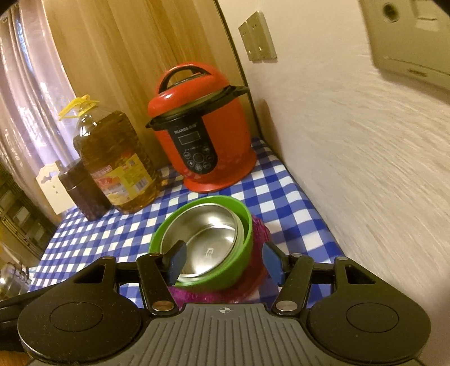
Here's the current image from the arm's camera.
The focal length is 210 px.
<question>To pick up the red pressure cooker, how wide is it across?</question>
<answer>roughly 208 mm</answer>
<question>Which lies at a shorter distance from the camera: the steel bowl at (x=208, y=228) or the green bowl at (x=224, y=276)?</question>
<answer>the green bowl</answer>
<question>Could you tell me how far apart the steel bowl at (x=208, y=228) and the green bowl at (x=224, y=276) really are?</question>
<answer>roughly 104 mm</answer>
